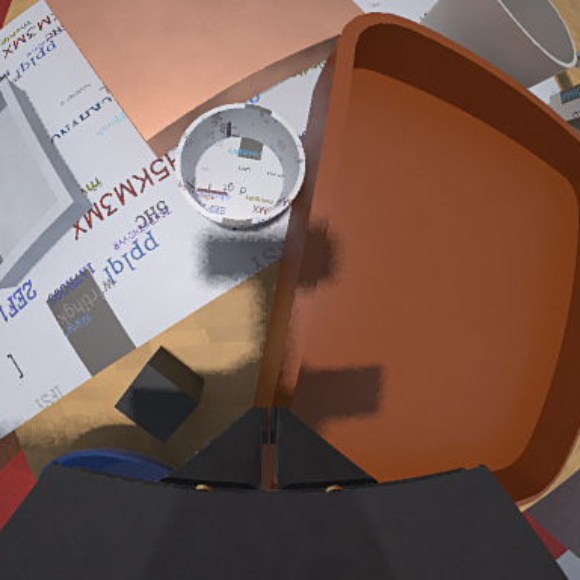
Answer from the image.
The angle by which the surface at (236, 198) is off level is 0 deg.
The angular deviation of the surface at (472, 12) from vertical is 0 deg.
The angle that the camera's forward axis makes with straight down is 12 deg.
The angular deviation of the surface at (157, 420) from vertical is 90 deg.
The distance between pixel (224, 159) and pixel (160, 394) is 0.124 m.
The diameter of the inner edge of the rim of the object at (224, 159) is 0.053 m.
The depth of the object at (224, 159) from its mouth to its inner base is 0.031 m.
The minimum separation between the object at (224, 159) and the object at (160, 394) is 0.072 m.
